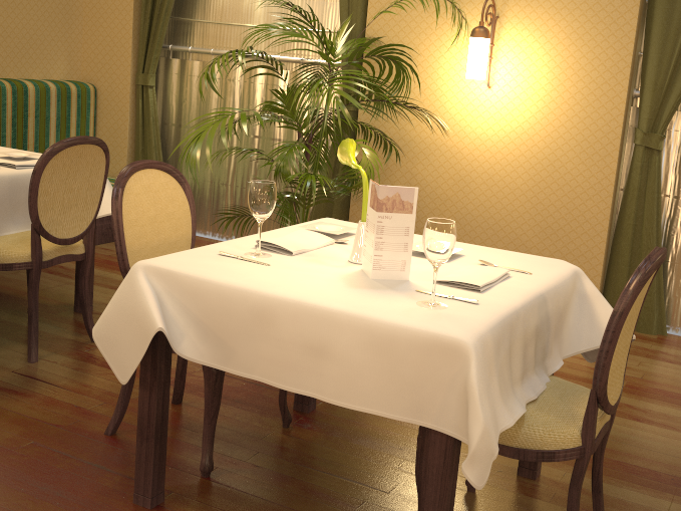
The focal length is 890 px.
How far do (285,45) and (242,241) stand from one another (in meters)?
3.45

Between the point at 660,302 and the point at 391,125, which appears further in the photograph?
the point at 391,125

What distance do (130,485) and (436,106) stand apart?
3.25 meters

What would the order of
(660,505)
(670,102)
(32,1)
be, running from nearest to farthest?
(660,505)
(670,102)
(32,1)

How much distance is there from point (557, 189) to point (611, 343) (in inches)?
117

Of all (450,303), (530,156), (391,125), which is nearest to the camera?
(450,303)

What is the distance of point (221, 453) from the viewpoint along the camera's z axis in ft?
10.2

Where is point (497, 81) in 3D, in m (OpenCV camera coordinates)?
(0.93, -1.02, 5.16)

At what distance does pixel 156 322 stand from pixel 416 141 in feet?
11.0

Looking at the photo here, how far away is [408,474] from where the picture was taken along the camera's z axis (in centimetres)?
306

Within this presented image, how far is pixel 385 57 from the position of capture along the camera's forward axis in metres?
4.81

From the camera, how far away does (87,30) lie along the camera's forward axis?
259 inches

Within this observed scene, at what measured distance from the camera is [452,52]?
17.3 ft

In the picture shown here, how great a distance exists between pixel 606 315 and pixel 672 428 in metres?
1.02

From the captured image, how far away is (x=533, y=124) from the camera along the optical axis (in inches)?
201

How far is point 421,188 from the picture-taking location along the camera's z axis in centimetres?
550

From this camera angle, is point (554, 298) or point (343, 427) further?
point (343, 427)

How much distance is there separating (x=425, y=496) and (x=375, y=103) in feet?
10.7

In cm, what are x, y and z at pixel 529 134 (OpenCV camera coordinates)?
(110, -71, 512)

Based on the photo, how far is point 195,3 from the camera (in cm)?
637

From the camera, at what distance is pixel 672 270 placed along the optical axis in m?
5.02

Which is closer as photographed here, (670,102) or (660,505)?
(660,505)

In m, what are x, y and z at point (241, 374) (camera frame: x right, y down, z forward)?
(-0.26, 0.32, 2.41)
